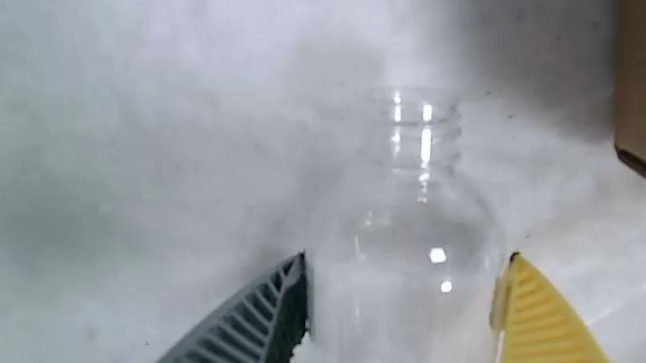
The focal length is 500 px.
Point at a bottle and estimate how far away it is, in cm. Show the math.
Pixel: (405, 252)
Edges: (312, 275), (498, 275)
Apparent size = 498 - 312 = 186 px
Actual size: about 4.2 cm
Distance from the camera = focal length * actual size / apparent size = 500 * 4.2 / 186 = 11.3 cm
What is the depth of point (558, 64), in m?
0.111
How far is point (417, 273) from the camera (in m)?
0.112
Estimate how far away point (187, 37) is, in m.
0.110
